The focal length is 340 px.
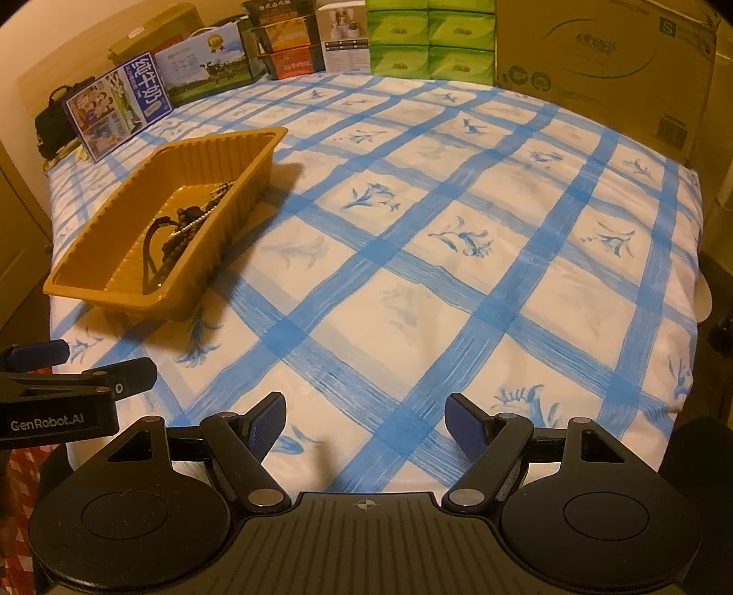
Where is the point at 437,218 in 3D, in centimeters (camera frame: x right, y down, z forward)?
(6.9, -9.4, 31.5)

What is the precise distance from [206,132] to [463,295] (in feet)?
1.96

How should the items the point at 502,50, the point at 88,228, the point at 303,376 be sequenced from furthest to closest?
1. the point at 502,50
2. the point at 88,228
3. the point at 303,376

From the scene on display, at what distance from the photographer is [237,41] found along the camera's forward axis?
634 millimetres

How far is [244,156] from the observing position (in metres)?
0.38

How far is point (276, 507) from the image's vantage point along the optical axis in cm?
5.4

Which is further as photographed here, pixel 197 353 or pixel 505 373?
pixel 197 353

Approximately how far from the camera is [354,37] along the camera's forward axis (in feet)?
1.89

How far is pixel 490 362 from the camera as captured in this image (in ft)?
0.73

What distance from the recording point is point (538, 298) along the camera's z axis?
0.25 metres

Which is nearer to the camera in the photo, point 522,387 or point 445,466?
point 445,466

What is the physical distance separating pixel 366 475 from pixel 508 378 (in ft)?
0.37

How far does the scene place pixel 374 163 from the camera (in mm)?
385

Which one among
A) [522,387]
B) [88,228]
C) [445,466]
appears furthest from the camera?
[88,228]

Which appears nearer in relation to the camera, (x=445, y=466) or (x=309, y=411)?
(x=445, y=466)

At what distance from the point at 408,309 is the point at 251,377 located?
0.420ft

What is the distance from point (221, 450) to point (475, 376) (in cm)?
18.3

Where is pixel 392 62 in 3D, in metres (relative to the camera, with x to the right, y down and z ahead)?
(0.056, -0.540, 0.576)

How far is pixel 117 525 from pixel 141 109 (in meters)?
1.05

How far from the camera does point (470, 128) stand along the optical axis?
42.8cm

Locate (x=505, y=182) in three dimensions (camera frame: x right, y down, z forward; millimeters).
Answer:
(156, -150, 341)

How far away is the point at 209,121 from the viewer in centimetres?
59.6

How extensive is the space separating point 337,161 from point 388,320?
0.25 meters
